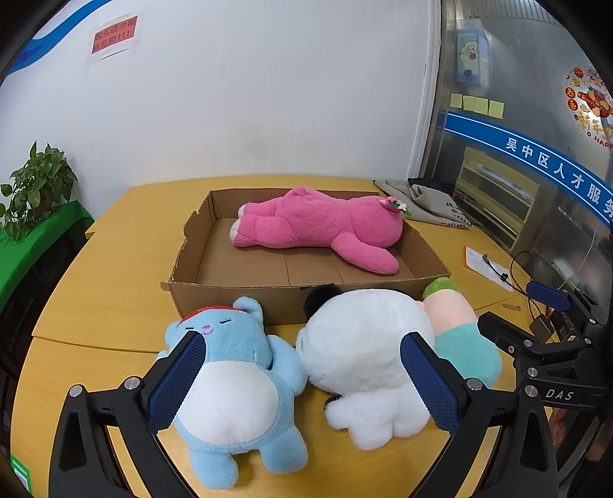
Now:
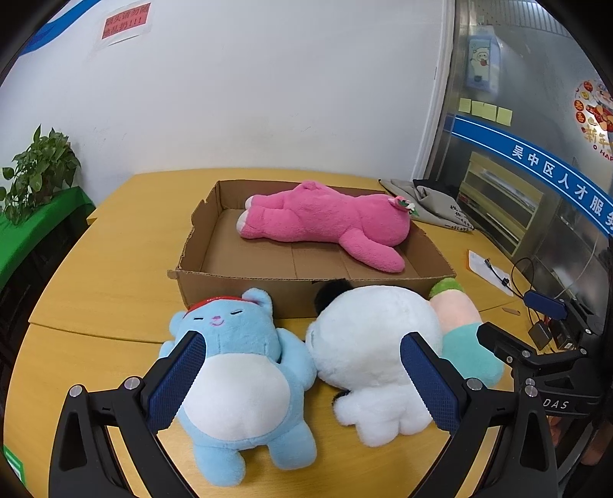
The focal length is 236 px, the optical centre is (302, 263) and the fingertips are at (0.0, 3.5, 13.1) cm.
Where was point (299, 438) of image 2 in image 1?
[290, 443]
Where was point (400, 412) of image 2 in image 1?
[393, 416]
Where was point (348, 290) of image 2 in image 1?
[336, 295]
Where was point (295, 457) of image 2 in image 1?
[287, 461]
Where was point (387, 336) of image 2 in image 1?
[375, 340]
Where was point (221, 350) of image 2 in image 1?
[211, 358]
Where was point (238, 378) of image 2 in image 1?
[227, 384]
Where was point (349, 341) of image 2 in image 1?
[337, 347]
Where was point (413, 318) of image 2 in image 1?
[401, 322]
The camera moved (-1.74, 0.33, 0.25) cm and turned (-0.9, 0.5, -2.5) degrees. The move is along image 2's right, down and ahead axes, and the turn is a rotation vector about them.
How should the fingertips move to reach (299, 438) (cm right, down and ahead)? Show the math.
Match in image 1: (290, 443)
Lens distortion: too large to triangulate
Estimated depth ≈ 17.2 cm
Right of the camera ≈ -0.2 cm
Down from the camera ≈ 16.0 cm
From the fingertips = (right, down, depth) − fingertips = (-0.2, 16.0, 17.2) − (0.0, 3.5, 13.1) = (-0.2, 12.5, 4.1) cm
Is that point where the fingertips would close? no
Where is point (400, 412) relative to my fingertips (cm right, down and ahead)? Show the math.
Match in image 1: (393, 416)
Lens distortion: too large to triangulate
Estimated depth ≈ 19.3 cm
Right of the camera ≈ 10.2 cm
Down from the camera ≈ 15.4 cm
From the fingertips = (right, down, depth) − fingertips = (10.2, 15.4, 19.3) − (0.0, 3.5, 13.1) = (10.2, 11.9, 6.2) cm
Is that point where the fingertips would close? no
